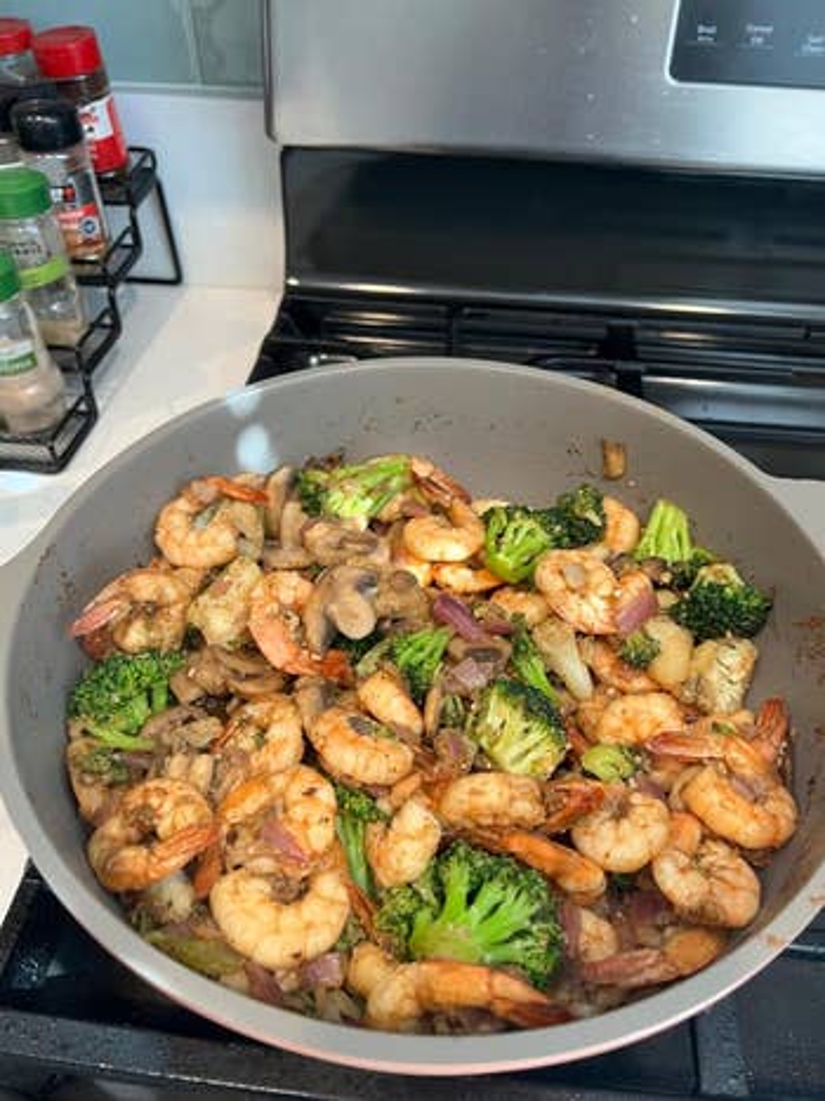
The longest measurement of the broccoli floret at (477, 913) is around 64 millimeters.
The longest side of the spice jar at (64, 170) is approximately 82 millimeters.
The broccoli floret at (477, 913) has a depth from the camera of 539 millimeters.
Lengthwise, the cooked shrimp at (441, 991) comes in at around 76 millimeters.
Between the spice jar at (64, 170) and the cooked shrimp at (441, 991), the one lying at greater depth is the spice jar.
